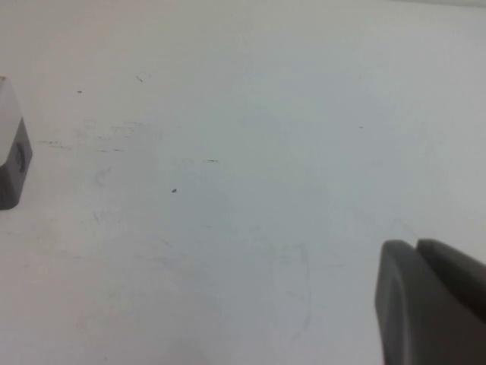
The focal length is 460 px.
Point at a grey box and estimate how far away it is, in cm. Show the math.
Position in the image: (16, 150)
Endpoints: (16, 97), (16, 204)
Size in the image = 204 - 97 = 107 px
Actual size ~ 8.0 cm
Depth = focal length * actual size / size in the image = 460 * 8.0 / 107 = 34.4 cm
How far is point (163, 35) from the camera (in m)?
0.530
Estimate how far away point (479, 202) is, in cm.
33.1
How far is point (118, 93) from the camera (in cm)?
42.9
